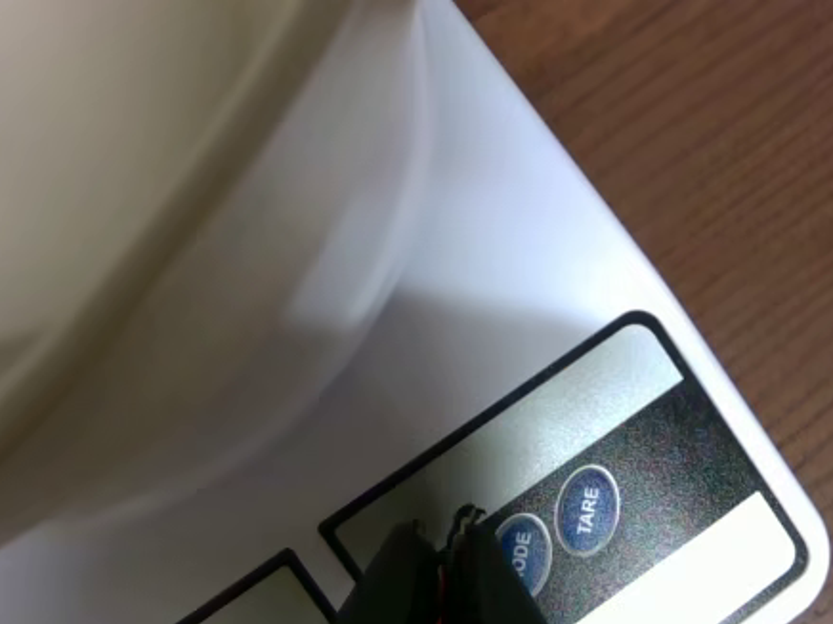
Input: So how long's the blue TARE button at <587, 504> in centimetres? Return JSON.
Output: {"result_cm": 1.5}
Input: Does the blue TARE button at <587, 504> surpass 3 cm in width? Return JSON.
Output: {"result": false}
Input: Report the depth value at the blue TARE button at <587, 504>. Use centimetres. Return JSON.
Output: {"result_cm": 10.6}
